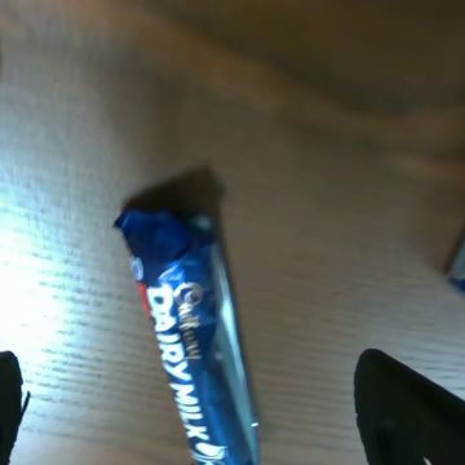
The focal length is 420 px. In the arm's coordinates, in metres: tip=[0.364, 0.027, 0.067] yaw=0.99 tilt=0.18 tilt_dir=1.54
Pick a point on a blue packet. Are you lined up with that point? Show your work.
Blue packet: pixel (178, 264)
Where the gripper would land: (157, 277)
Offset right in the image ≈ 0.006 m
Offset up in the image ≈ 0.005 m
Image right, in the arm's axes = (cos(yaw), sin(yaw)) = (cos(0.99), sin(0.99)) = (0.549, 0.836)
Image up, in the arm's axes = (-sin(yaw), cos(yaw)) = (-0.836, 0.549)
Move = offset right * image right + offset up * image up = 0.006 * (0.549, 0.836) + 0.005 * (-0.836, 0.549) = (-0.001, 0.008) m
Target = tip + move = (0.364, 0.027) + (-0.001, 0.008) = (0.363, 0.035) m
Distance to move = sqrt((-0.001)^2 + 0.008^2) = 0.008 m
Lined up (within 0.02 m)? 0.008 < 0.02, so yes
